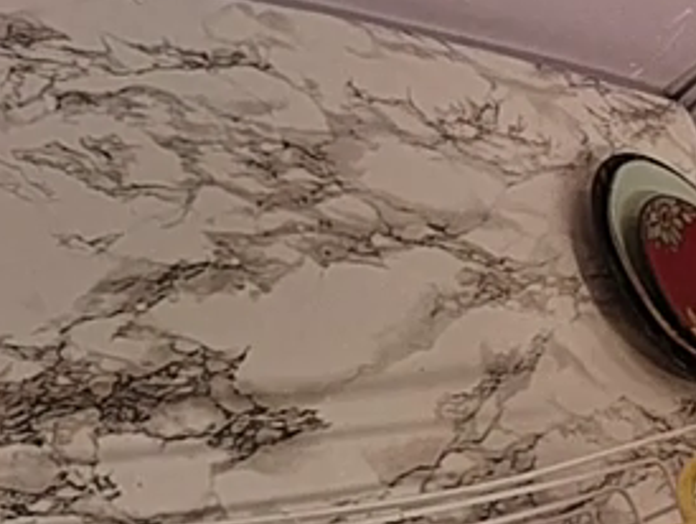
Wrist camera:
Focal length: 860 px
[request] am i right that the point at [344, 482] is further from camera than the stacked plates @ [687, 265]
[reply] Nope.
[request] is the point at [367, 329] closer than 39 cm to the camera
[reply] Nope.
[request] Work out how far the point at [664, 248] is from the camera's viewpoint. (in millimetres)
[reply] 648
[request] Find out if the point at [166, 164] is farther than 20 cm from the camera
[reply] Yep.
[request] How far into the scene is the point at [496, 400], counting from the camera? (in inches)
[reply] 20.2
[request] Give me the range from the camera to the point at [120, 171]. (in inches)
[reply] 18.2
